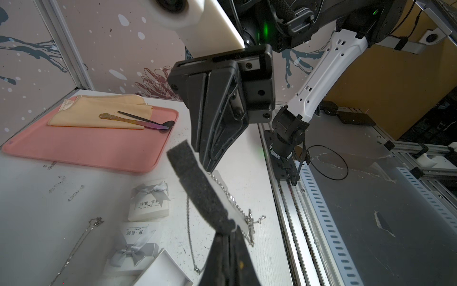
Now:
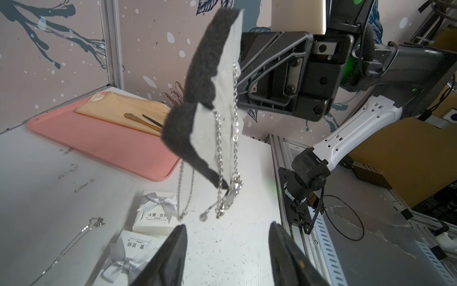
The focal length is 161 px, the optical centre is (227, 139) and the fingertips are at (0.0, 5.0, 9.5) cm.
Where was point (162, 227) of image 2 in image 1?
[156, 211]
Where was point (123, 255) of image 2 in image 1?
[125, 243]
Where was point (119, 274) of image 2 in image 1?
[124, 258]
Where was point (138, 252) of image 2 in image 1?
[138, 237]
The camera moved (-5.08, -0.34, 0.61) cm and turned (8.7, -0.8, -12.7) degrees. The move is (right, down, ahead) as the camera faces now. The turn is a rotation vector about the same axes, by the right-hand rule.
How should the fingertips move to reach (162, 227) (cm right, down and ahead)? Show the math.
Match in image 1: (156, 211)
Lens distortion: small
With the camera's turn undone = (156, 211) rotated by (-8.7, 0.8, 12.7) degrees = (136, 223)
Parallax in x = 136 − 162 = -26 px
Pixels from centre = 136 − 227 = -91 px
Depth = (focal length × move right − pixels from centre × move ahead) / parallax = (161 × (-5.08) − (-91) × 0.61) / (-26) = (-817.88 − (-55.51)) / (-26) = -762.37 / (-26) = 29.3 cm
Right of the camera ≈ -11.8 cm
Down from the camera ≈ 15.0 cm
From the fingertips = (right, down, depth) − fingertips = (-11.8, 15.0, 29.3) − (0.0, 5.0, 9.5) = (-11.8, 10.0, 19.8) cm
Between the fingers? no
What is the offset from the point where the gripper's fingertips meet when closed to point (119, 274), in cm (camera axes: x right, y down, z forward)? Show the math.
Match in image 1: (124, 258)
Lens distortion: small, but non-square pixels can throw off triangulation
Depth by eye ≈ 23.9 cm
Right of the camera ≈ -16.1 cm
Down from the camera ≈ 18.8 cm
From the fingertips = (right, down, depth) − fingertips = (-16.1, 18.8, 23.9) − (0.0, 5.0, 9.5) = (-16.1, 13.8, 14.4) cm
Between the fingers? no
